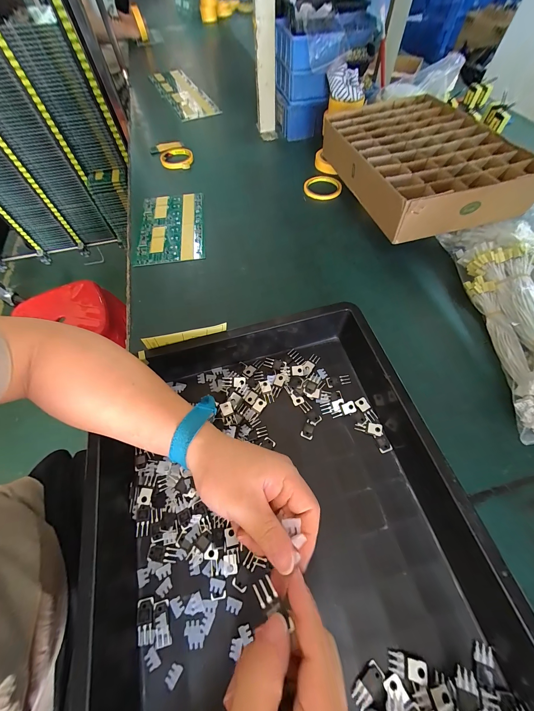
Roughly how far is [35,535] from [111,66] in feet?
6.926

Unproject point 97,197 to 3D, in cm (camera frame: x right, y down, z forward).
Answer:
(-71.6, -66.8, 106.5)

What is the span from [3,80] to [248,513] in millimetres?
1464

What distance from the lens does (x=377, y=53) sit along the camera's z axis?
745 millimetres

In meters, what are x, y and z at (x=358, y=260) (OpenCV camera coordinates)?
(0.191, -0.198, 0.526)

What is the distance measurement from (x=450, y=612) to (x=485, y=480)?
0.149 m

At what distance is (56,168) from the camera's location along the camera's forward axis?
1012 millimetres

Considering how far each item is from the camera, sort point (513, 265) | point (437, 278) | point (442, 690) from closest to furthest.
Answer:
point (442, 690) → point (513, 265) → point (437, 278)

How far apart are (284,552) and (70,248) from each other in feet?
5.175

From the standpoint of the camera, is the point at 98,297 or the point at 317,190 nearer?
the point at 317,190

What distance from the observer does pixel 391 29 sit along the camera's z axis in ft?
2.287

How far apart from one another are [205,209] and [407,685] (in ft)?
2.620

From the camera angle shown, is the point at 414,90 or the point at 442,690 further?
the point at 414,90

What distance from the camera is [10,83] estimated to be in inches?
32.60

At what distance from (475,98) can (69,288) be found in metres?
1.534

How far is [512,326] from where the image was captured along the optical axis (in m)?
0.390

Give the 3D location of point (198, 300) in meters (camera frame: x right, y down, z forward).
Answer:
(-0.139, -0.111, 0.510)

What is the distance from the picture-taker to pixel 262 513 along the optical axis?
20.3 centimetres

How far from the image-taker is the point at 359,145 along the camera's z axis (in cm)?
52.2

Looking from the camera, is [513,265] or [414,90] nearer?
[513,265]

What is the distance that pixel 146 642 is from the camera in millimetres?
252

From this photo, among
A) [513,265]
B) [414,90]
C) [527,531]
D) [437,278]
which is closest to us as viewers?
[527,531]

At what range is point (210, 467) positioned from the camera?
21.4cm
